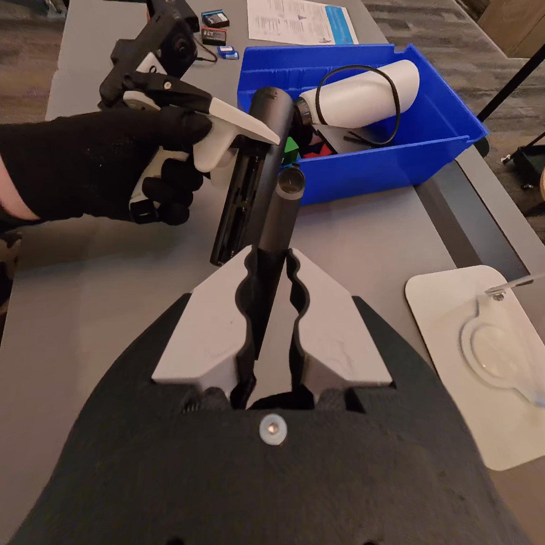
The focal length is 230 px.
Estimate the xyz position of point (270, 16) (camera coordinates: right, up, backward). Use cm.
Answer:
(-0.6, 65.3, -58.3)

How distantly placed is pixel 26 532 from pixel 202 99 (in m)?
0.244

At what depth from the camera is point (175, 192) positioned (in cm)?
22.9

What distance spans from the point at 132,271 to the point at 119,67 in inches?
8.22

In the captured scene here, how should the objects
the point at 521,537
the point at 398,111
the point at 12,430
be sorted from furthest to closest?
the point at 398,111 > the point at 12,430 > the point at 521,537

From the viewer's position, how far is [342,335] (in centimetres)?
7.7

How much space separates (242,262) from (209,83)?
1.636ft

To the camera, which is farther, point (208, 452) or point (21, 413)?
point (21, 413)

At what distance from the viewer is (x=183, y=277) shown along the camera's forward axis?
0.945 feet

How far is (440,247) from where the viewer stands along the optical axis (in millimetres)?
353

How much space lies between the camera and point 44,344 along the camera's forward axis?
242 millimetres

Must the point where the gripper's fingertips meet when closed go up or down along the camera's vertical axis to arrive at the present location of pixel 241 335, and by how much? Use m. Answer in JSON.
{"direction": "down", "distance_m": 0.036}

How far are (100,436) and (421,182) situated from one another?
0.488 meters

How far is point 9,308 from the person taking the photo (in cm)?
25.1

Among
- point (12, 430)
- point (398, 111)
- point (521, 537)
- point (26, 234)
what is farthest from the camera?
point (398, 111)

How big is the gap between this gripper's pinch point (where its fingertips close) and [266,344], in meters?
0.154

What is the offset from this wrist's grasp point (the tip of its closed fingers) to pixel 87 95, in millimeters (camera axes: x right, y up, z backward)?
(-310, 282, -230)

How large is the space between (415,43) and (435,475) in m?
3.102

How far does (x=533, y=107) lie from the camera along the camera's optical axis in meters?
1.852

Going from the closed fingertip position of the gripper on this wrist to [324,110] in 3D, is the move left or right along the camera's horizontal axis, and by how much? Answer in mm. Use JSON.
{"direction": "right", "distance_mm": 75}

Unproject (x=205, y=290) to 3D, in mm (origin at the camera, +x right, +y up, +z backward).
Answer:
(-28, -8, -96)

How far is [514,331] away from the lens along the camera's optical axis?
1.007 feet

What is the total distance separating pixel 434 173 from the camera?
1.232 feet

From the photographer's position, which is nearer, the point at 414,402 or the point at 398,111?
the point at 414,402

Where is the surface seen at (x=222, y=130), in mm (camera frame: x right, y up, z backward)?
(-44, 126, -203)

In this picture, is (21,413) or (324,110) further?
(324,110)

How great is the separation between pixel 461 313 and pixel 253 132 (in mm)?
344
